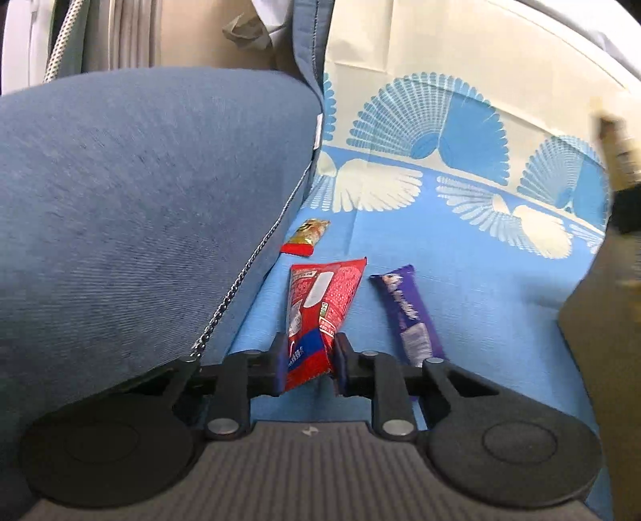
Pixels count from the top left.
Prompt: Locate a red snack packet with one point. Format: JSON
Response: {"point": [321, 305]}

Prompt: Check whether the distance from the camera to the point at x=133, y=89 is below 0.2 metres. Format: JSON
Response: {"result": true}

Prompt: Give the pixel coordinates of a blue patterned sofa cover. Format: JSON
Response: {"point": [481, 273]}

Prompt: Please tell me the depth of the purple bar as seen from the camera. In m, please. Round it. Format: JSON
Response: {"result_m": 0.20}

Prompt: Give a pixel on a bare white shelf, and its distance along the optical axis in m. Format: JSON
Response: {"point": null, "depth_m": null}

Prompt: The point at x=208, y=253 is how far from the point at x=382, y=39? In m, please. Round it. Format: JSON
Response: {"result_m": 0.44}

Prompt: I want to know how far the small gold-and-red candy is from the camera. In m, please. Round it. Format: JSON
Response: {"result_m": 0.29}

